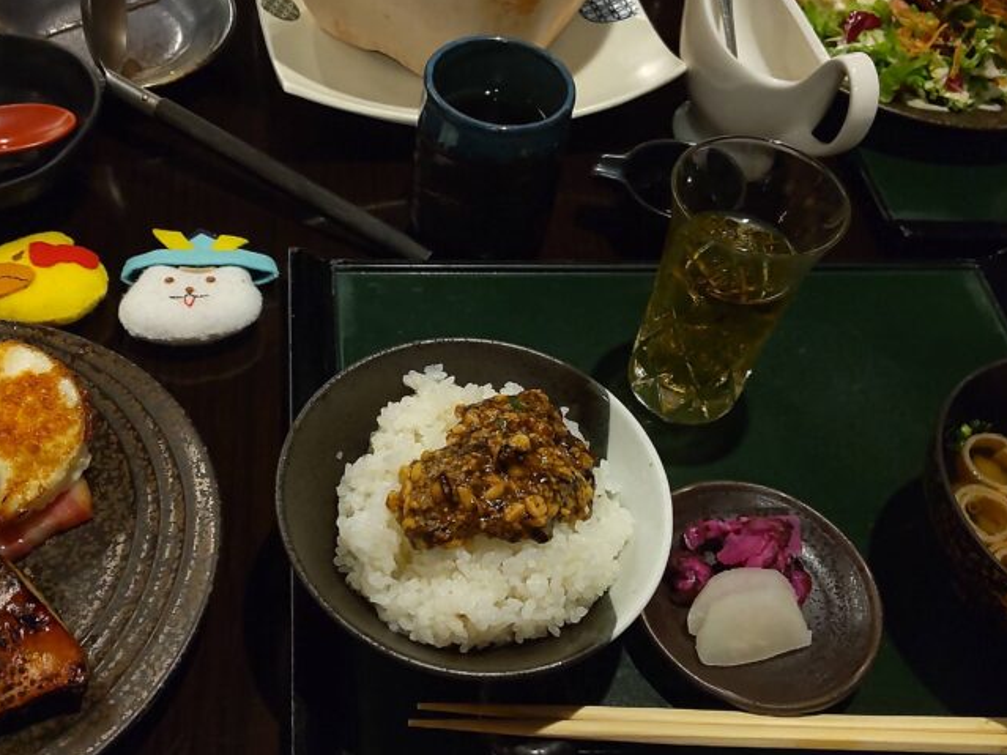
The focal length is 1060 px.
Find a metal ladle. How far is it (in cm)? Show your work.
Pixel: (191, 123)
Edge pixels: (82, 0), (427, 256)
Size in pixels = sqrt((427 - 82)**2 + (256 - 0)**2) = 430 px
True size ~ 19.5 cm
Depth = focal length * true size / size in pixels = 1060 * 19.5 / 430 = 48.1 cm
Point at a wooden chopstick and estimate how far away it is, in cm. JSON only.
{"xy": [780, 733], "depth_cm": 32.4}
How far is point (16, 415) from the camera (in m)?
0.353
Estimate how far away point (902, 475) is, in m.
0.415
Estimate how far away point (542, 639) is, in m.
0.324
